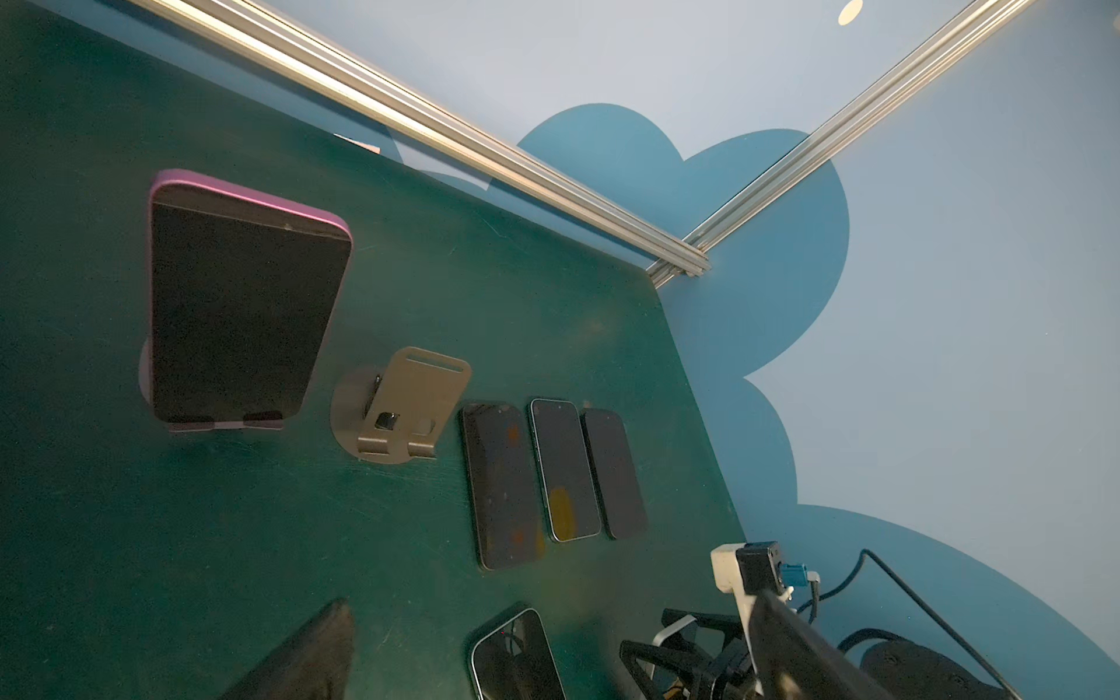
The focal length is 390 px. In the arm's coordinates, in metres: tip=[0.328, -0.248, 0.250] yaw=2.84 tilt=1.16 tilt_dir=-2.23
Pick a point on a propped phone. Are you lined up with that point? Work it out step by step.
Propped phone: at (242, 303)
Where the gripper would land if lowered straight down: (314, 648)
Error right in the picture ≈ -0.093 m
Error up in the picture ≈ 0.123 m
Picture right, in the arm's axes = (cos(yaw), sin(yaw)) = (cos(2.84), sin(2.84)) = (-0.955, 0.297)
Picture up, in the arm's axes = (-sin(yaw), cos(yaw)) = (-0.297, -0.955)
Move = error right · picture right + error up · picture up = -0.093 · (-0.955, 0.297) + 0.123 · (-0.297, -0.955) = (0.052, -0.145) m
Goal = tip + move = (0.328, -0.248) + (0.052, -0.145) = (0.380, -0.393) m
Distance to move = √(0.052² + (-0.145)²) = 0.154 m
Lined up (within 0.02 m)? 0.154 ≥ 0.02, so no
